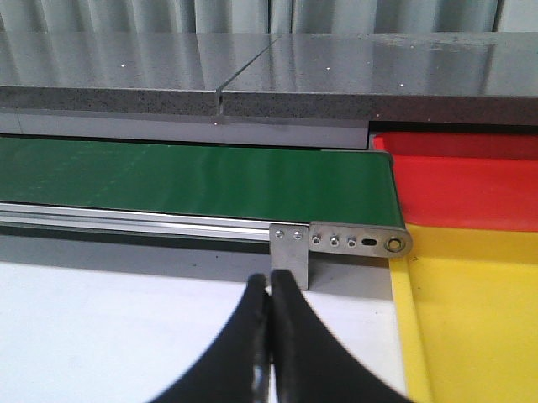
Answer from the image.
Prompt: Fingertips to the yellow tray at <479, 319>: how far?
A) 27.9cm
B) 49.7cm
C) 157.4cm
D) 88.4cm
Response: A

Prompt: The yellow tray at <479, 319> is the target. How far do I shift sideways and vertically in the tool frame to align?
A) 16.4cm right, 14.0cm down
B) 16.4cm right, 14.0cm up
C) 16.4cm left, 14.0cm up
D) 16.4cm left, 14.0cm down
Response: A

